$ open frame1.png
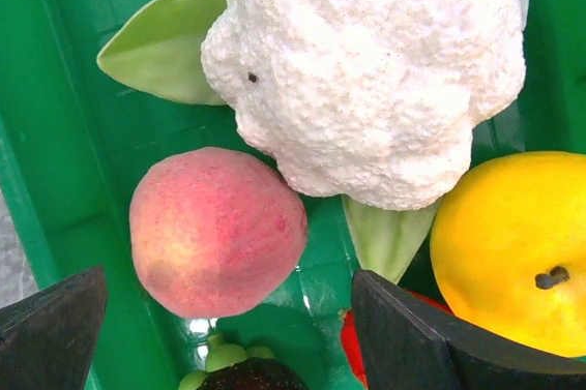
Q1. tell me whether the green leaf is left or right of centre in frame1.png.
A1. Left.

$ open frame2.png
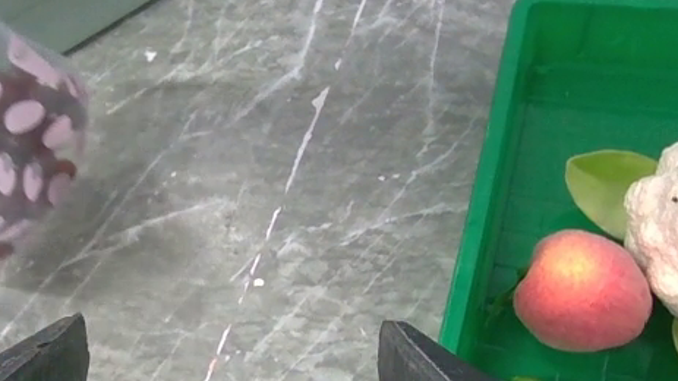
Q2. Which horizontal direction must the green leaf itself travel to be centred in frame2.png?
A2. Left.

